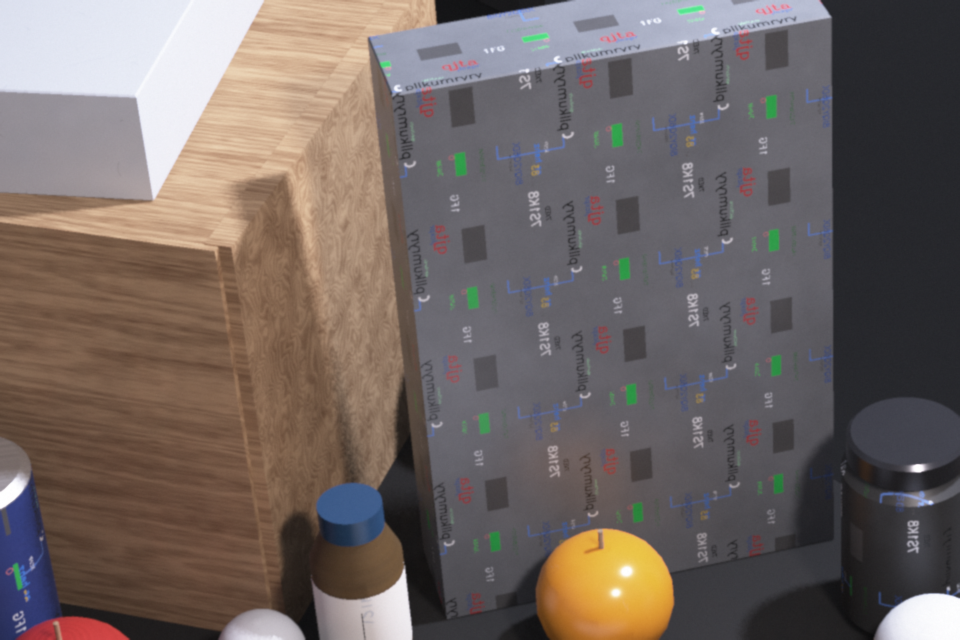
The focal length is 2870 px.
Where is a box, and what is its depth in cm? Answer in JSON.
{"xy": [612, 281], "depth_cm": 129.0}
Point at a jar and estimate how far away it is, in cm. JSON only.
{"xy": [899, 507], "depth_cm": 128.8}
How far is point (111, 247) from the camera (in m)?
1.266
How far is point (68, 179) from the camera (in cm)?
128.7
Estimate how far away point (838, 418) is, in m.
2.730
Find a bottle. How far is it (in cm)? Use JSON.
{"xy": [358, 569], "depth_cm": 130.0}
